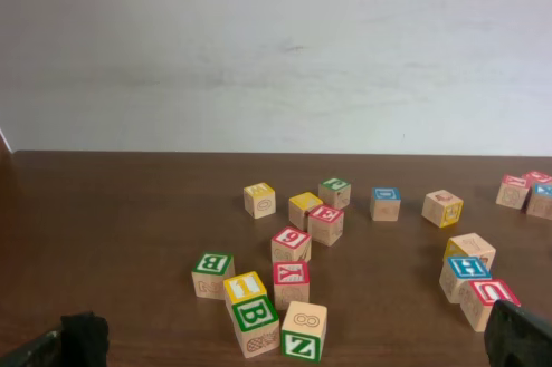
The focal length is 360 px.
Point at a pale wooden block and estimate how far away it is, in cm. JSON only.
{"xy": [305, 318], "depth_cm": 27.4}
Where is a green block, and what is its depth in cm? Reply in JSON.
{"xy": [301, 345], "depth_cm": 26.8}
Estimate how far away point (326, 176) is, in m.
0.548
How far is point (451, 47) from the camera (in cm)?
52.4
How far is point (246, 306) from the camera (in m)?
0.286
